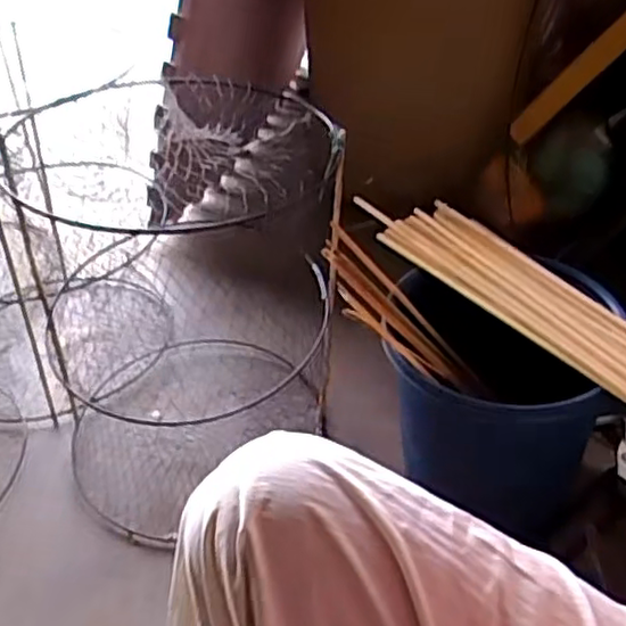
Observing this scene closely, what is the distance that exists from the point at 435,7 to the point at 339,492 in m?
1.18

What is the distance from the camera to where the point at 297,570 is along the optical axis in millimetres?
379

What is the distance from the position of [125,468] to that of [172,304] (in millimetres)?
265

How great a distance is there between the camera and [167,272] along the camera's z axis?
1.08m

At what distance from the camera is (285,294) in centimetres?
112.7

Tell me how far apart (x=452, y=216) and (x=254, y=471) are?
0.56m

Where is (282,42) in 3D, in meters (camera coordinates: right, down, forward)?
(-0.067, -0.600, 1.629)

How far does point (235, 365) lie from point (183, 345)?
8.1 cm

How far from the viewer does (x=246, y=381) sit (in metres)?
1.11

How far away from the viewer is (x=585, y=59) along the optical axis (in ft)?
3.59

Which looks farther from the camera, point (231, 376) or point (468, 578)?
point (231, 376)

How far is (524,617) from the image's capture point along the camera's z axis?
388 mm

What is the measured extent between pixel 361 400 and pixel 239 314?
0.23m

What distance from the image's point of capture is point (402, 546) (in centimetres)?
38.8

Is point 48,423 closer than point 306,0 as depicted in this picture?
Yes

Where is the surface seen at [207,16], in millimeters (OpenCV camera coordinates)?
(-206, -580, 1440)

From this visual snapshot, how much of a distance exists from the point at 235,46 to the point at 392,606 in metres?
1.42

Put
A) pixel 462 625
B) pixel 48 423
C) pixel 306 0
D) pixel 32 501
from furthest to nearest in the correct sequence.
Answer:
1. pixel 306 0
2. pixel 48 423
3. pixel 32 501
4. pixel 462 625

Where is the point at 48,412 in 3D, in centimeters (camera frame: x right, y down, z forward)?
(-36.0, 13.5, 102.7)

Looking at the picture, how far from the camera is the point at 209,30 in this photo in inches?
59.20

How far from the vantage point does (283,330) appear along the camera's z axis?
3.660 ft

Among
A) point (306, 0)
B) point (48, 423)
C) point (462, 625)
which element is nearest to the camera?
point (462, 625)

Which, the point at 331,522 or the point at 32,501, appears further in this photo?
the point at 32,501
